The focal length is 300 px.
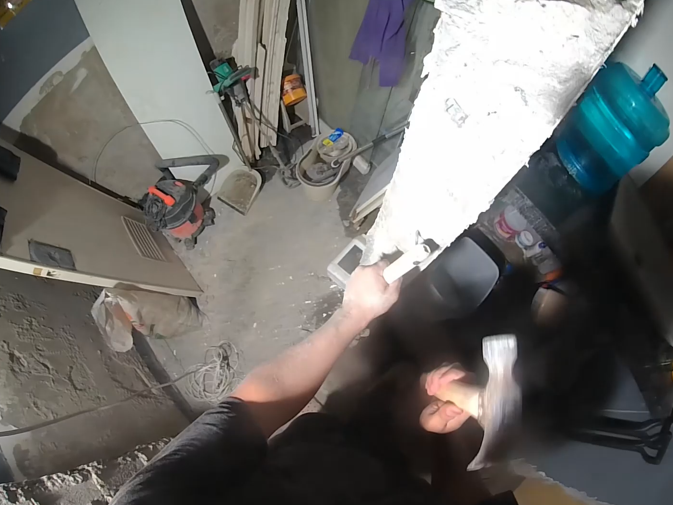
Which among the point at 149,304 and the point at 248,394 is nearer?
the point at 248,394

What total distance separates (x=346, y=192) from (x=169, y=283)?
3.850 ft

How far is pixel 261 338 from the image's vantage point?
1477 mm

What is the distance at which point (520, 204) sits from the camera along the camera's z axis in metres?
0.68

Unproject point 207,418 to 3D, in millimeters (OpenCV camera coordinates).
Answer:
(-155, 197, 286)

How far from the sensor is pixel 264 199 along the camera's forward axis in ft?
5.88

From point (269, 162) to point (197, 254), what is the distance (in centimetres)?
76.8

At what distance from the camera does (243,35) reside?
3.903 feet

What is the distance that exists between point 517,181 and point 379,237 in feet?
1.37

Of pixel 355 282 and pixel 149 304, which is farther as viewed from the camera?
pixel 149 304

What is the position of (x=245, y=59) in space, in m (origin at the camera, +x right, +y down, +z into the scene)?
(-0.486, -1.037, 1.279)

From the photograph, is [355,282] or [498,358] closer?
[498,358]

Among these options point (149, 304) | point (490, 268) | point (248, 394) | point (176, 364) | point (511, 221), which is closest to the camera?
point (248, 394)

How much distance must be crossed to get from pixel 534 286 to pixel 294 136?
5.890 feet

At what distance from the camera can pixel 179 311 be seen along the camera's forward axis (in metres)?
1.32

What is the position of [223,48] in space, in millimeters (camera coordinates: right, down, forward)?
(-650, -1174, 1305)

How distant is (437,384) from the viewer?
0.35 meters

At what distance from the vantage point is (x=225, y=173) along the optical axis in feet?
5.96

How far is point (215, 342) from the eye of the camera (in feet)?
4.82

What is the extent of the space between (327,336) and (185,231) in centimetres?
145.4

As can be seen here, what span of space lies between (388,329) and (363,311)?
1105 millimetres

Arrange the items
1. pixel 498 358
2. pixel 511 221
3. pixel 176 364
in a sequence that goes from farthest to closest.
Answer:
pixel 176 364 → pixel 511 221 → pixel 498 358

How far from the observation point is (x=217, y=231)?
1.69m
